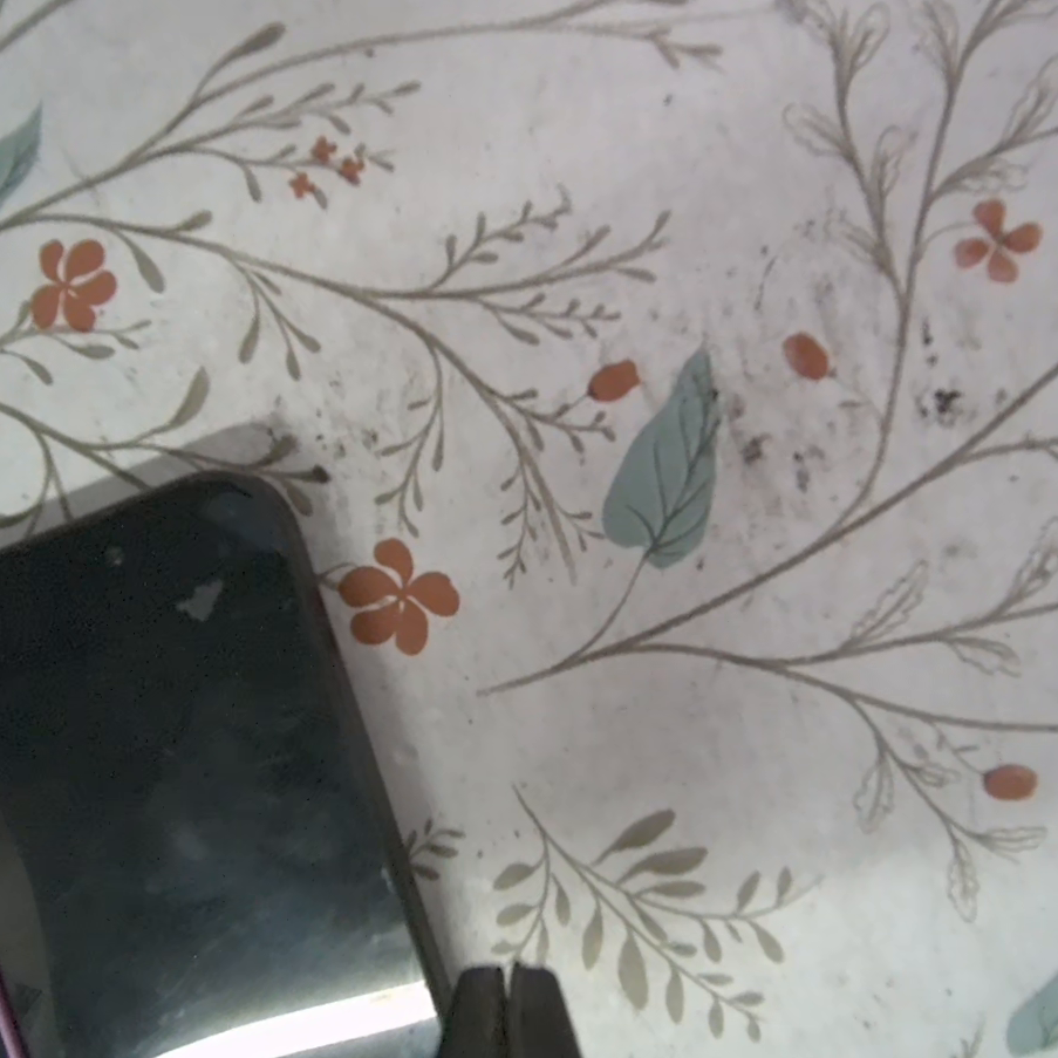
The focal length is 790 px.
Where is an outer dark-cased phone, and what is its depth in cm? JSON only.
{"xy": [131, 705], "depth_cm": 12.6}
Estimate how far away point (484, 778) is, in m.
0.133
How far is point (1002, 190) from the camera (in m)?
0.122
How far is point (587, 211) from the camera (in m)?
0.128
